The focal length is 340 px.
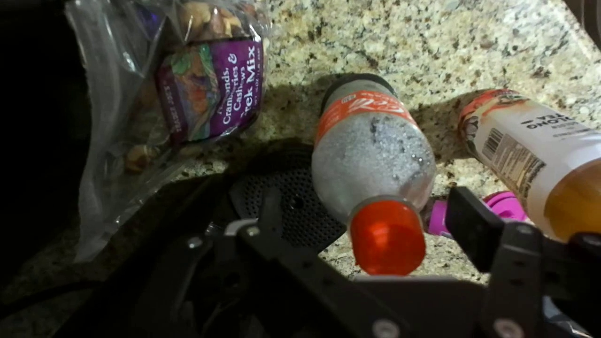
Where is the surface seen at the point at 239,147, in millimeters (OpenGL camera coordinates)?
(-68, 24, -367)

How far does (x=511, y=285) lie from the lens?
8.4cm

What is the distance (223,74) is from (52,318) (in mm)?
380

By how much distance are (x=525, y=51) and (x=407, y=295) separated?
0.304m

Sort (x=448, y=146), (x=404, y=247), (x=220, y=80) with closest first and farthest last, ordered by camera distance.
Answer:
(x=404, y=247) → (x=220, y=80) → (x=448, y=146)

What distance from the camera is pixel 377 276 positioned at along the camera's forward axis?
3.90 inches

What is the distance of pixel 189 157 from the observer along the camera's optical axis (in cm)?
26.6

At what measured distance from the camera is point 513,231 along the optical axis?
4.69 inches

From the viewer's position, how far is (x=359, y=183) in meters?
0.164

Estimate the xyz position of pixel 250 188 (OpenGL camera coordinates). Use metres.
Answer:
(-0.054, -0.019, -0.353)

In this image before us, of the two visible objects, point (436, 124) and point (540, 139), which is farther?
point (436, 124)

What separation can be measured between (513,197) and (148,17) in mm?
367

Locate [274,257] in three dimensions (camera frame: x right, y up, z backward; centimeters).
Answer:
(-0.8, -2.5, -9.7)

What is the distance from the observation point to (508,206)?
0.362 metres

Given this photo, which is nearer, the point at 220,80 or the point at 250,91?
the point at 220,80

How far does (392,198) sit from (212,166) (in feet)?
0.885

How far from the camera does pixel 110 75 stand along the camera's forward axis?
0.499 ft

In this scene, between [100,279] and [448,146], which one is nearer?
[448,146]

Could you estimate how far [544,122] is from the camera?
233 millimetres

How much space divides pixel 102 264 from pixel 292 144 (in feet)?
1.018

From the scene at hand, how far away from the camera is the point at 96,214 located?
194mm

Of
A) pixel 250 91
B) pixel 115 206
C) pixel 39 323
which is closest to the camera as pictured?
pixel 115 206

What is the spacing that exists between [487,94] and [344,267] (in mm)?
248
